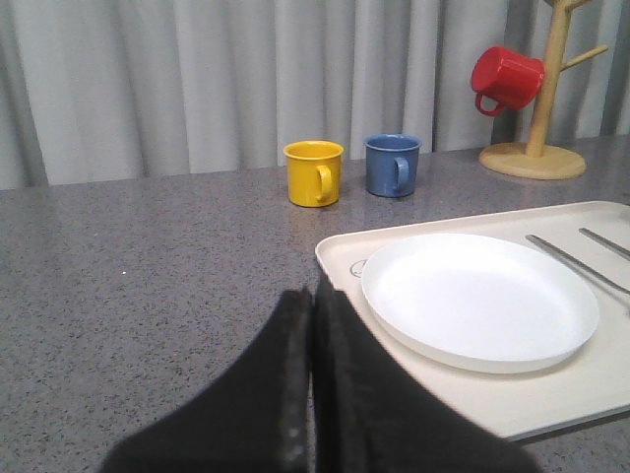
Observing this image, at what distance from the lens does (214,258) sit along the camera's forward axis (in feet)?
1.63

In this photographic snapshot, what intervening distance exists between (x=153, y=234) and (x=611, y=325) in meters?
0.46

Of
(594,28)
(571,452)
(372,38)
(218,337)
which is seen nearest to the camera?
(571,452)

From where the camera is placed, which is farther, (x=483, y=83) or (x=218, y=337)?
(x=483, y=83)

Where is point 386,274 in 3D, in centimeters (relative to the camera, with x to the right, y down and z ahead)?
(6.6, 5.6, 44.9)

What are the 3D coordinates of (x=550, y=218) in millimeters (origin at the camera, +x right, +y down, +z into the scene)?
(273, 4, 566)

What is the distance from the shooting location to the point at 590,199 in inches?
24.61

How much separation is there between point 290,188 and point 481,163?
32.9cm

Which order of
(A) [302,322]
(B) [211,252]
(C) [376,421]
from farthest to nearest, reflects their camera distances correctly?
1. (B) [211,252]
2. (A) [302,322]
3. (C) [376,421]

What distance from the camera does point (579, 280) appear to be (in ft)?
1.32

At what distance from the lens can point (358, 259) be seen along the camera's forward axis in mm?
486

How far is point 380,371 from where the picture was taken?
82 millimetres

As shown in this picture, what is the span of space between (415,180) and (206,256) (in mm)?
343

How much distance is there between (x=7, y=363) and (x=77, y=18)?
1.514 feet

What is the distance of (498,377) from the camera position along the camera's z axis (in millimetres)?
332

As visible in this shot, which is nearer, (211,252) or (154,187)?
(211,252)

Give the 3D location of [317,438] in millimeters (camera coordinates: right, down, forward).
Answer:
(0, 44, 96)

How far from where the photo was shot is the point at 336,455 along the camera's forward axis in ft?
0.25

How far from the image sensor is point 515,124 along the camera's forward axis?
2.849 feet

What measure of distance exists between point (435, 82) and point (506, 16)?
148 millimetres

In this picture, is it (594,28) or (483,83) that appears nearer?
(483,83)

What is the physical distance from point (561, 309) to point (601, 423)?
111 mm

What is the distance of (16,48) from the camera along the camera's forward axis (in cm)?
64.5
